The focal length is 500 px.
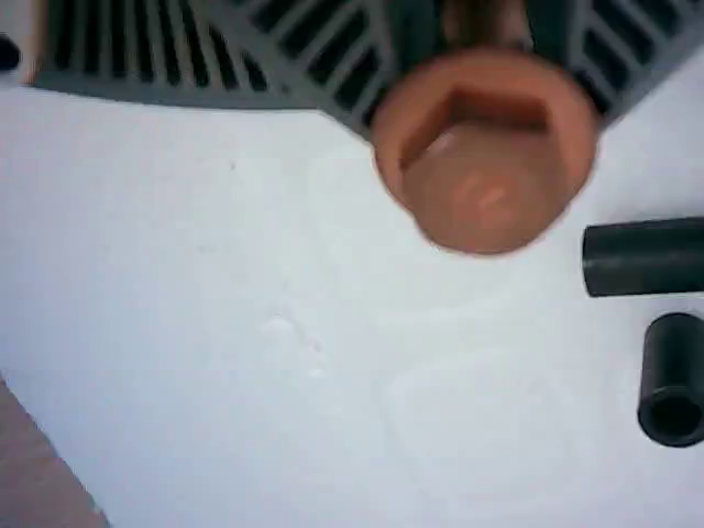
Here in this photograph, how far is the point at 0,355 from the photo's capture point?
199mm

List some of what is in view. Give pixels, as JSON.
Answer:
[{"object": "copper-toned metal bolt", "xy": [484, 154]}]
